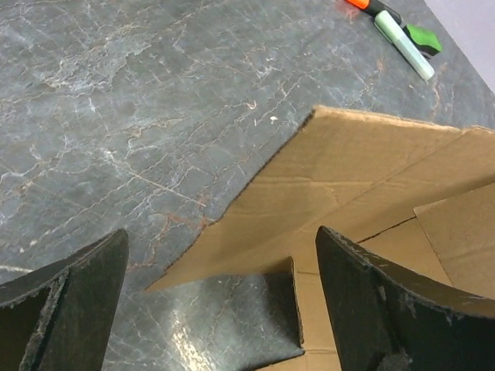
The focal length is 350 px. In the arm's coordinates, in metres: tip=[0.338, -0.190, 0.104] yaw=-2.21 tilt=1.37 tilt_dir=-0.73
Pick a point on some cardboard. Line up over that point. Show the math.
Cardboard: pixel (355, 171)
Where the gripper would land: (221, 236)
Offset right in the picture ≈ 0.022 m
Offset up in the picture ≈ 0.007 m
Picture right, in the arm's axes = (cos(yaw), sin(yaw)) = (cos(-2.21), sin(-2.21)) = (-0.597, -0.803)
Picture up, in the arm's axes = (-sin(yaw), cos(yaw)) = (0.803, -0.597)
Move = offset right * picture right + offset up * picture up = 0.022 * (-0.597, -0.803) + 0.007 * (0.803, -0.597) = (-0.008, -0.022) m
New position = tip + move = (0.338, -0.190) + (-0.008, -0.022) = (0.330, -0.212) m
Distance to move = sqrt((-0.008)^2 + (-0.022)^2) = 0.023 m
Already lined up (within 0.02 m)? 0.023 >= 0.02, so no
